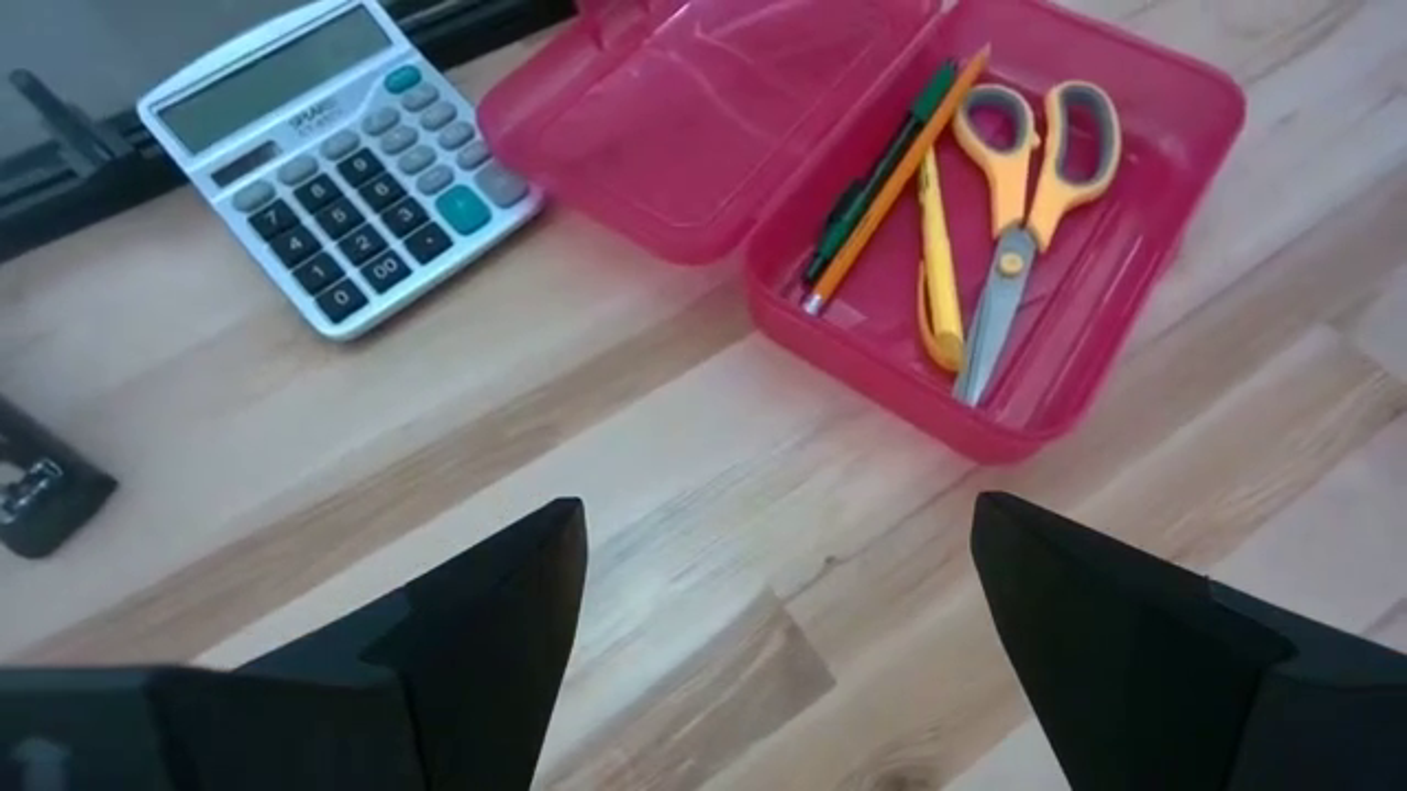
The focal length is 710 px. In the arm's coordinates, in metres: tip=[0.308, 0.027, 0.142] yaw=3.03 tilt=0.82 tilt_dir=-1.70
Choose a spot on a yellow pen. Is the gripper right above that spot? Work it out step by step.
Yellow pen: pixel (939, 315)
Going straight down, the gripper lands at: (733, 659)
Error right in the image: about 0.084 m
Error up in the image: about 0.128 m
Image right, in the arm's axes = (cos(yaw), sin(yaw)) = (cos(3.03), sin(3.03)) = (-0.994, 0.111)
Image up, in the arm's axes = (-sin(yaw), cos(yaw)) = (-0.111, -0.994)
Move = error right * image right + error up * image up = 0.084 * (-0.994, 0.111) + 0.128 * (-0.111, -0.994) = (-0.098, -0.118) m
Goal = tip + move = (0.308, 0.027) + (-0.098, -0.118) = (0.210, -0.091) m
Distance to move = sqrt((-0.098)^2 + (-0.118)^2) = 0.153 m
Lined up (within 0.02 m)? 0.153 >= 0.02, so no
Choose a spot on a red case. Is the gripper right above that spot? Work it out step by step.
Red case: pixel (695, 117)
Going straight down, the gripper lands at: (733, 659)
Error right in the image: about -0.015 m
Error up in the image: about 0.247 m
Image right, in the arm's axes = (cos(yaw), sin(yaw)) = (cos(3.03), sin(3.03)) = (-0.994, 0.111)
Image up, in the arm's axes = (-sin(yaw), cos(yaw)) = (-0.111, -0.994)
Move = error right * image right + error up * image up = -0.015 * (-0.994, 0.111) + 0.247 * (-0.111, -0.994) = (-0.013, -0.247) m
Goal = tip + move = (0.308, 0.027) + (-0.013, -0.247) = (0.295, -0.220) m
Distance to move = sqrt((-0.013)^2 + (-0.247)^2) = 0.247 m
Lined up (within 0.02 m)? 0.247 >= 0.02, so no
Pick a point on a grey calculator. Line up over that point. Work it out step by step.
Grey calculator: pixel (315, 128)
Going straight down, the gripper lands at: (733, 659)
Error right in the image: about -0.188 m
Error up in the image: about 0.226 m
Image right, in the arm's axes = (cos(yaw), sin(yaw)) = (cos(3.03), sin(3.03)) = (-0.994, 0.111)
Image up, in the arm's axes = (-sin(yaw), cos(yaw)) = (-0.111, -0.994)
Move = error right * image right + error up * image up = -0.188 * (-0.994, 0.111) + 0.226 * (-0.111, -0.994) = (0.162, -0.246) m
Goal = tip + move = (0.308, 0.027) + (0.162, -0.246) = (0.470, -0.219) m
Distance to move = sqrt(0.162^2 + (-0.246)^2) = 0.295 m
Already lined up (within 0.02 m)? 0.295 >= 0.02, so no
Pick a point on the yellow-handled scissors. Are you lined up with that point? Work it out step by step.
Yellow-handled scissors: pixel (1023, 229)
Going straight down, the gripper lands at: (733, 659)
Error right in the image: about 0.131 m
Error up in the image: about 0.178 m
Image right, in the arm's axes = (cos(yaw), sin(yaw)) = (cos(3.03), sin(3.03)) = (-0.994, 0.111)
Image up, in the arm's axes = (-sin(yaw), cos(yaw)) = (-0.111, -0.994)
Move = error right * image right + error up * image up = 0.131 * (-0.994, 0.111) + 0.178 * (-0.111, -0.994) = (-0.150, -0.162) m
Goal = tip + move = (0.308, 0.027) + (-0.150, -0.162) = (0.158, -0.135) m
Distance to move = sqrt((-0.150)^2 + (-0.162)^2) = 0.221 m
Lined up (within 0.02 m)? 0.221 >= 0.02, so no
